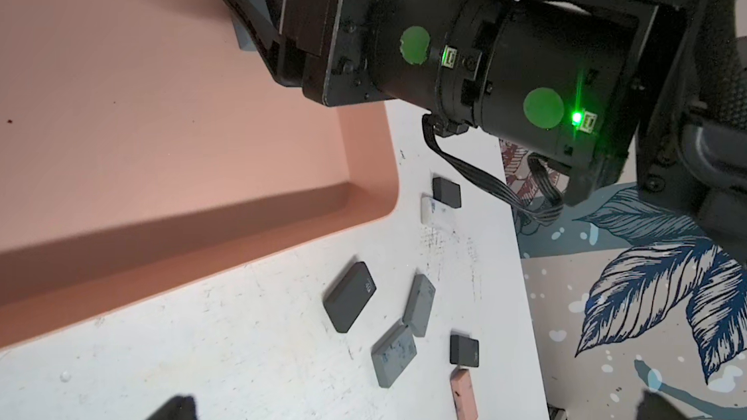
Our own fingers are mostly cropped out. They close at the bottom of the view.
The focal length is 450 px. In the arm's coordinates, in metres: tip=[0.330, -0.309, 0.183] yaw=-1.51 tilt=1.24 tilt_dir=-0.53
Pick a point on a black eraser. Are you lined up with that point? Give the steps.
Black eraser: pixel (346, 298)
Spot straight below the gripper: (52, 400)
Error right in the image ≈ 0.160 m
Error up in the image ≈ 0.056 m
Image right, in the arm's axes = (cos(yaw), sin(yaw)) = (cos(-1.51), sin(-1.51)) = (0.061, -0.998)
Image up, in the arm's axes = (-sin(yaw), cos(yaw)) = (0.998, 0.061)
Move = error right · image right + error up · image up = 0.160 · (0.061, -0.998) + 0.056 · (0.998, 0.061) = (0.066, -0.156) m
Goal = tip + move = (0.330, -0.309) + (0.066, -0.156) = (0.396, -0.465) m
Length of the move = √(0.066² + (-0.156)²) = 0.169 m
Lined up (within 0.02 m)? 0.169 ≥ 0.02, so no
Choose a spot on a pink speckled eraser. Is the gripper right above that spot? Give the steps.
Pink speckled eraser: pixel (462, 383)
Spot straight below the gripper: (52, 400)
Error right in the image ≈ 0.336 m
Error up in the image ≈ 0.005 m
Image right, in the arm's axes = (cos(yaw), sin(yaw)) = (cos(-1.51), sin(-1.51)) = (0.061, -0.998)
Image up, in the arm's axes = (-sin(yaw), cos(yaw)) = (0.998, 0.061)
Move = error right · image right + error up · image up = 0.336 · (0.061, -0.998) + 0.005 · (0.998, 0.061) = (0.025, -0.335) m
Goal = tip + move = (0.330, -0.309) + (0.025, -0.335) = (0.355, -0.644) m
Length of the move = √(0.025² + (-0.335)²) = 0.336 m
Lined up (within 0.02 m)? 0.336 ≥ 0.02, so no
